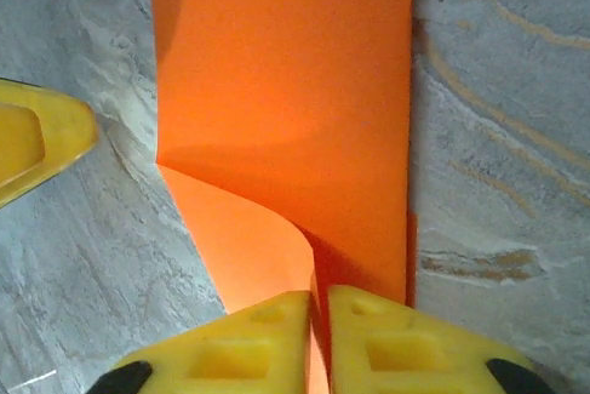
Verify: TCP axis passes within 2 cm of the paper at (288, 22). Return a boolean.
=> false
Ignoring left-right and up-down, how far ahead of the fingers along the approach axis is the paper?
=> 5 cm
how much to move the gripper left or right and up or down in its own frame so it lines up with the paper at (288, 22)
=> left by 1 cm, then up by 5 cm
